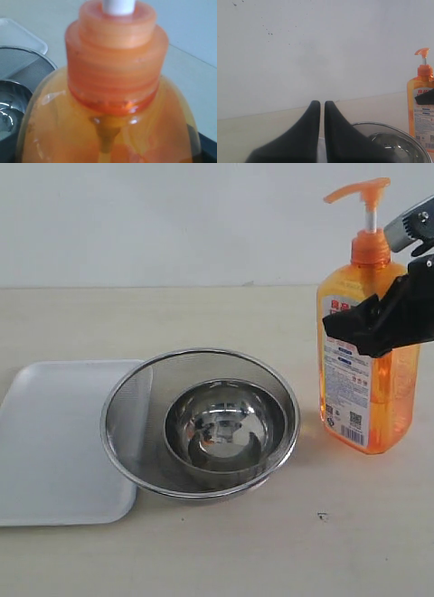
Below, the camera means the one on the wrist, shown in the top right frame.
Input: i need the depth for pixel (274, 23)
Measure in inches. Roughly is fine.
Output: 24
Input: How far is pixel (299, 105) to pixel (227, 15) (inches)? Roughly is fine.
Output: 17
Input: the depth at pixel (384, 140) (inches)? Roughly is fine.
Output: 18
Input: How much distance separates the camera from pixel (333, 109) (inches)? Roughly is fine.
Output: 4
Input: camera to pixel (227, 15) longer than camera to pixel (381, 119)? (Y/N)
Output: N
